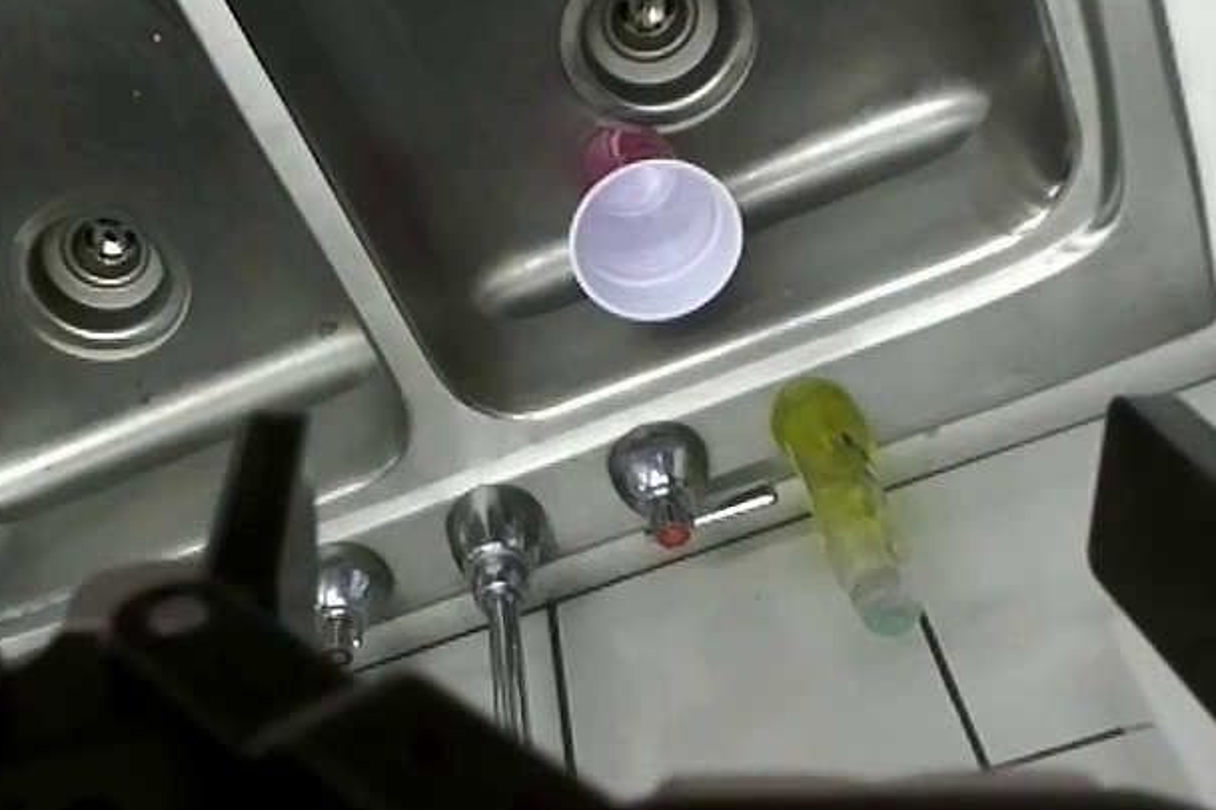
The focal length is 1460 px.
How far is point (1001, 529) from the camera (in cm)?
80.7
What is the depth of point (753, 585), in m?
0.85
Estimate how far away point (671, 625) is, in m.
0.85
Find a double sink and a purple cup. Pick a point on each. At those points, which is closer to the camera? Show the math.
Double sink: pixel (218, 16), depth: about 68.7 cm
Purple cup: pixel (655, 238), depth: about 80.0 cm
Compare the depths: 68.7 < 80.0
Answer: double sink
